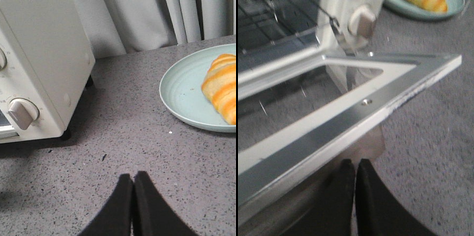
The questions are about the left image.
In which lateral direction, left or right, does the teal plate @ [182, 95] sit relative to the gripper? right
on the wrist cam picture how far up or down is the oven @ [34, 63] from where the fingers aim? up 2.7cm
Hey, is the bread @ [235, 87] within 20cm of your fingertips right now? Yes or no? no
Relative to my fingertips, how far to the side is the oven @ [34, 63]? left 11.6cm
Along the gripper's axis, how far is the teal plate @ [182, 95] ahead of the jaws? approximately 28.4cm
